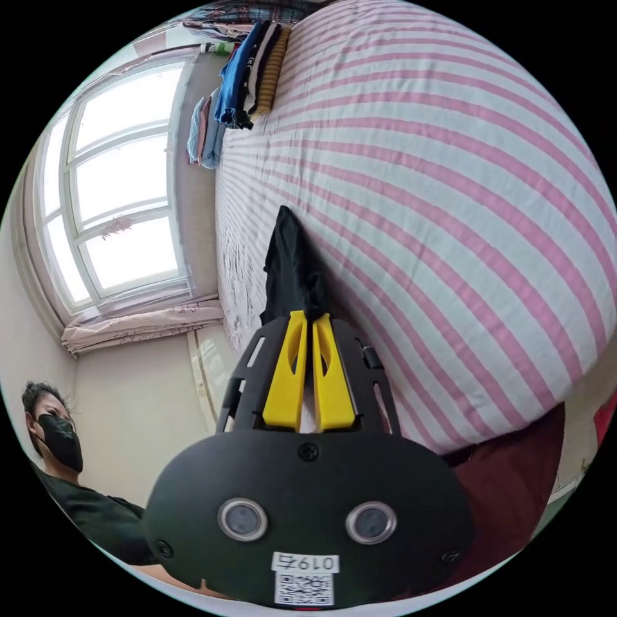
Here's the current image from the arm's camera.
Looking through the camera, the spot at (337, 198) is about 9.1 inches away.
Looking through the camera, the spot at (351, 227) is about 9.0 inches away.
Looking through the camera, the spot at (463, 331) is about 5.2 inches away.
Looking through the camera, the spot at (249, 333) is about 44.7 inches away.
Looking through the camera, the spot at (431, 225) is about 5.4 inches away.
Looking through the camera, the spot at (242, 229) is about 28.2 inches away.
